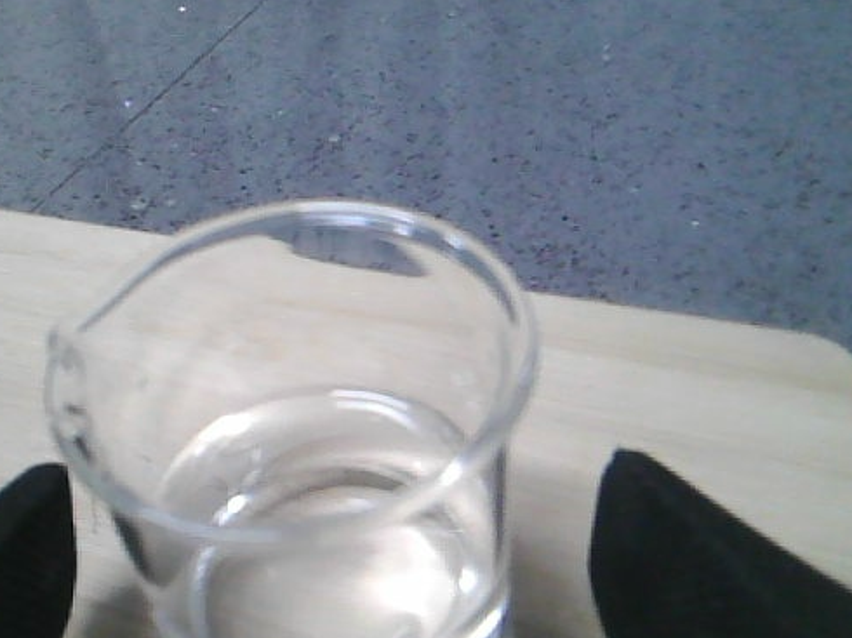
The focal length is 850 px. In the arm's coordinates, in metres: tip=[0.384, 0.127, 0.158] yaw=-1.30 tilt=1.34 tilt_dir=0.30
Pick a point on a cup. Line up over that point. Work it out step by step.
Cup: at (289, 404)
Spot straight below the gripper: (348, 517)
Offset right in the picture ≈ -0.007 m
Offset up in the picture ≈ 0.019 m
Picture right, in the arm's axes = (cos(yaw), sin(yaw)) = (cos(-1.30), sin(-1.30)) = (0.267, -0.964)
Picture up, in the arm's axes = (-sin(yaw), cos(yaw)) = (0.964, 0.267)
Move = offset right × picture right + offset up × picture up = -0.007 × (0.267, -0.964) + 0.019 × (0.964, 0.267) = (0.016, 0.012) m
New position = tip + move = (0.384, 0.127) + (0.016, 0.012) = (0.400, 0.139) m
Length of the move = √(0.016² + 0.012²) = 0.02000 m
Lined up to begin with (within 0.02 m)? 0.02000 ≥ 0.02, so no
